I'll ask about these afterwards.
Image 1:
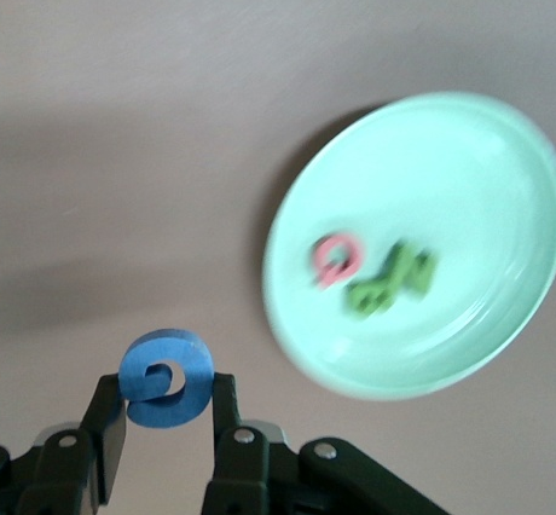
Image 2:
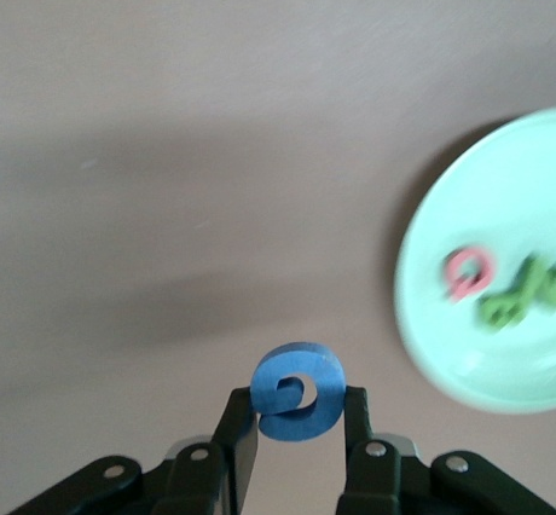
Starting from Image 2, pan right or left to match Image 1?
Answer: right
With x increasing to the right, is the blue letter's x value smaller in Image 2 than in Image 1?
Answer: no
